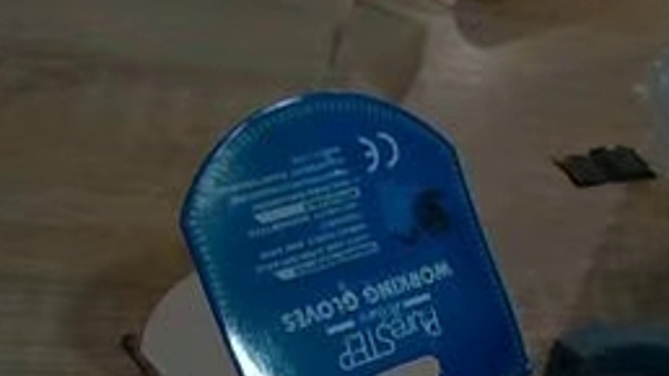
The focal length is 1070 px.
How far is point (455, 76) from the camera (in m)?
0.391
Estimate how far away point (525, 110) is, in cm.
37.9
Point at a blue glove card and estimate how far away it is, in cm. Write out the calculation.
Pixel: (351, 286)
Opposite edges: (141, 358), (478, 212)
Span in pixels = sqrt((478 - 141)**2 + (358 - 212)**2) = 367 px
Real span ~ 8.5 cm
Distance = focal length * real span / span in pixels = 1070 * 8.5 / 367 = 24.8 cm
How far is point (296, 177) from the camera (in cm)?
23.4
